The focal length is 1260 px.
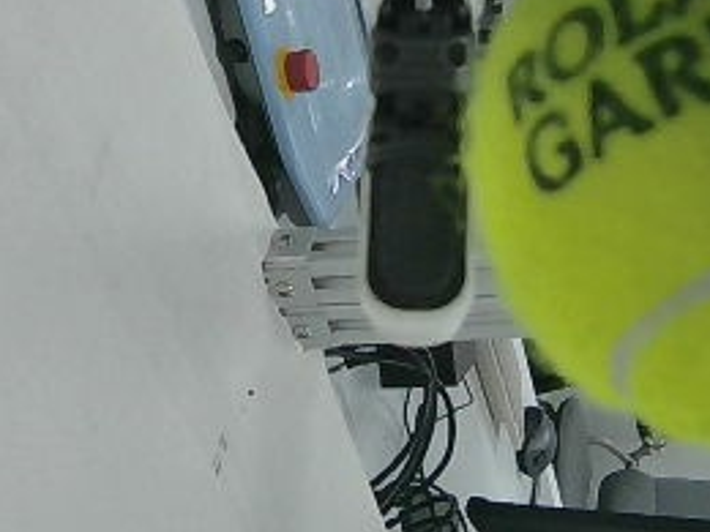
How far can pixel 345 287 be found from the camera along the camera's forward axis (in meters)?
0.667

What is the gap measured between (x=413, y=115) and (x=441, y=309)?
4.1cm

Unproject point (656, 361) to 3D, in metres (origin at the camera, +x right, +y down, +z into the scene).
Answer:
(0.034, 0.011, 0.141)

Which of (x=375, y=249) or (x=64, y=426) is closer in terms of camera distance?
(x=375, y=249)

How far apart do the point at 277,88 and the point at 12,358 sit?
39.6 centimetres

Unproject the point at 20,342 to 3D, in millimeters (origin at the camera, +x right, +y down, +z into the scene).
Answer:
(-122, 28, 473)

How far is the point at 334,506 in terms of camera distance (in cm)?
76.5

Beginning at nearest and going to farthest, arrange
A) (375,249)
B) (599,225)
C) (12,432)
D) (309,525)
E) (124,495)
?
(599,225), (375,249), (12,432), (124,495), (309,525)

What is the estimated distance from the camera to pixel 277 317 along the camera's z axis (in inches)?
27.35

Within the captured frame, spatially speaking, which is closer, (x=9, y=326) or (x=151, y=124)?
(x=9, y=326)

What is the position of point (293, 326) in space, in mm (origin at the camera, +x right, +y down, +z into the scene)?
(-33, 33, 698)

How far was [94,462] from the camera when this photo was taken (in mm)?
518

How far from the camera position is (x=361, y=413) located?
3.267ft

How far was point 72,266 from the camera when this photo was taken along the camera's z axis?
50.8 centimetres

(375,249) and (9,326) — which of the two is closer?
(375,249)

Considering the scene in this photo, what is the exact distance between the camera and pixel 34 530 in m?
0.476

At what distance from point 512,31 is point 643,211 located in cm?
2.3

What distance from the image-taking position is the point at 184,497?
58.7 cm

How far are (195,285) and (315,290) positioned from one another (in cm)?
8.4

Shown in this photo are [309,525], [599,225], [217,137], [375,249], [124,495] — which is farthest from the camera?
[309,525]

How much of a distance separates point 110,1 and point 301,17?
13.76 inches

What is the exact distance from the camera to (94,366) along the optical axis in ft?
1.708
